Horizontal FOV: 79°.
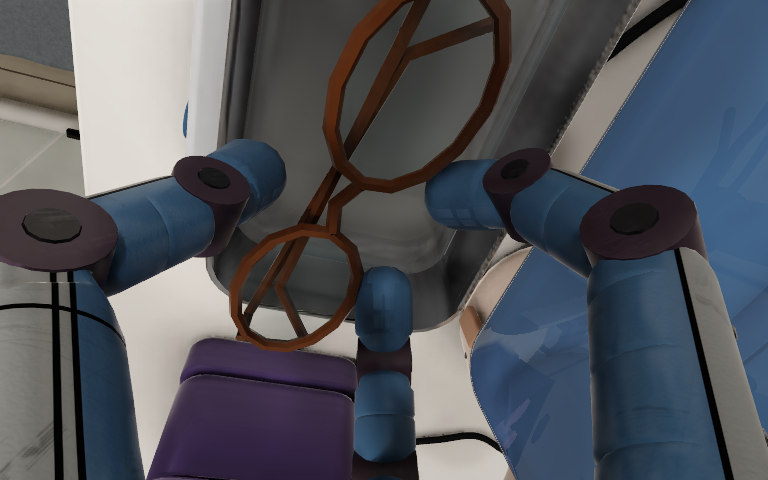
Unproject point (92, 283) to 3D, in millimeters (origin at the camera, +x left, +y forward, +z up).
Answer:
(42, 67, -6)

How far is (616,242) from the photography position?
75 millimetres

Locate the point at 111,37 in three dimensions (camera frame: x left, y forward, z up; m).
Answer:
(0.126, 0.216, 0.094)

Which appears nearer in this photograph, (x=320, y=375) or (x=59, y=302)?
(x=59, y=302)

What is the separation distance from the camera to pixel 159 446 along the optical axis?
0.926ft

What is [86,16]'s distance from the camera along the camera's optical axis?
0.688 ft

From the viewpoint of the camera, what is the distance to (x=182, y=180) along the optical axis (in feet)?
0.31

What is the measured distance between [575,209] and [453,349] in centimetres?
29.4

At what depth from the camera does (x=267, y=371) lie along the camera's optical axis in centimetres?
33.1

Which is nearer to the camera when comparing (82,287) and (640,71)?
(82,287)

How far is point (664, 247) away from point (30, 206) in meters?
0.10

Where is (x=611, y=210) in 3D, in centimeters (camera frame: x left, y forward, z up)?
(-3.9, 8.1, 0.5)

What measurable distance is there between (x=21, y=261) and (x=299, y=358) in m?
0.30

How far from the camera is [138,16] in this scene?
211 millimetres

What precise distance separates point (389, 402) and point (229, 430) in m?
0.20

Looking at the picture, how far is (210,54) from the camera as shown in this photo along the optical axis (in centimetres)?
17.5

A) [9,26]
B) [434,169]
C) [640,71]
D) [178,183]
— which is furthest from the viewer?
[9,26]

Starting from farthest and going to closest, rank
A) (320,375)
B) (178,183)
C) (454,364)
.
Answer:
1. (454,364)
2. (320,375)
3. (178,183)

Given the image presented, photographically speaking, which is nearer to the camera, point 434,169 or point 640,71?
point 434,169

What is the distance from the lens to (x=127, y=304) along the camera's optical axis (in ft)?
1.05

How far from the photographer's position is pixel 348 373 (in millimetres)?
353

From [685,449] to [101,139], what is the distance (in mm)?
277

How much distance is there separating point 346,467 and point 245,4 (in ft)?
0.90
